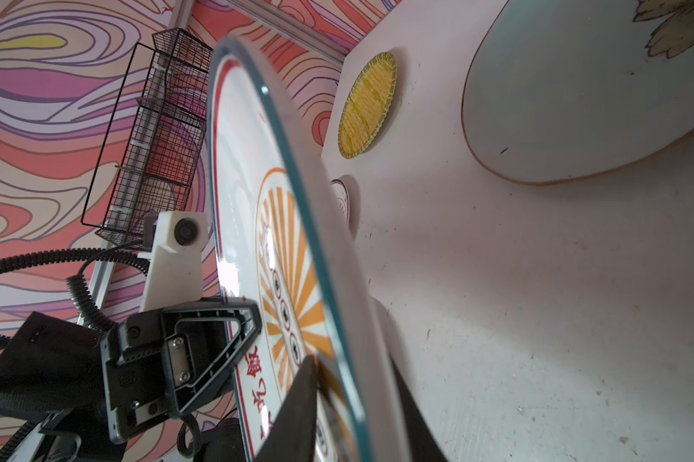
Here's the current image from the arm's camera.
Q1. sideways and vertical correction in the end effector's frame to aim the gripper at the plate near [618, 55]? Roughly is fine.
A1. It's 19 centimetres to the right and 9 centimetres up in the gripper's frame.

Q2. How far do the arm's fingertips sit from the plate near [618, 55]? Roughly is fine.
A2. Around 26 centimetres to the plate near [618, 55].

